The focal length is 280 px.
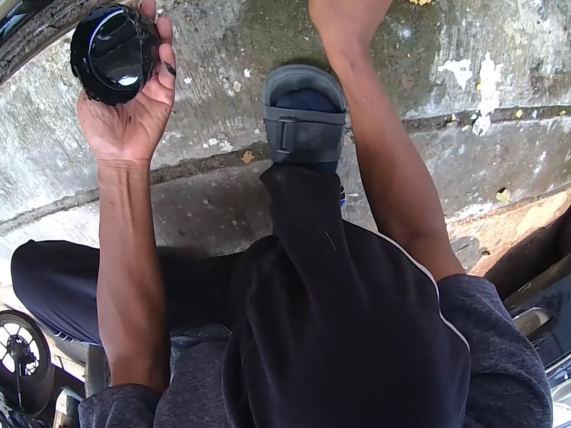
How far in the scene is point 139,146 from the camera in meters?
0.231

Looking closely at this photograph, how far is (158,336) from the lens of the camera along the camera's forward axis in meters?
0.264

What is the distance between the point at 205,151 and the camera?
1.402ft

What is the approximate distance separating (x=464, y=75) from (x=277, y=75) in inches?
12.15

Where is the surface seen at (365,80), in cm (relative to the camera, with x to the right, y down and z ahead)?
(7.5, -12.4, 23.4)

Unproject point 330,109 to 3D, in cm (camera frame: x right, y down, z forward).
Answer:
(6.0, -13.9, 35.5)

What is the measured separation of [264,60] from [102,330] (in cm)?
37.9

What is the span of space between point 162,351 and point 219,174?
0.987 feet

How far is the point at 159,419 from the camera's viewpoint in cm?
17.9

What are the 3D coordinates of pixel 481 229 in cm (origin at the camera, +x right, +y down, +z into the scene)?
(58.0, 5.4, 68.8)

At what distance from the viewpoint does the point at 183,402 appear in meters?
0.197

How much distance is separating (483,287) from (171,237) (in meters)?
0.571

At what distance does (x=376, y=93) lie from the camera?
9.59 inches

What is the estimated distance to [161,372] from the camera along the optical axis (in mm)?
258

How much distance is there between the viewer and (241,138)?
16.50 inches

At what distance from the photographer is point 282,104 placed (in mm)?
346
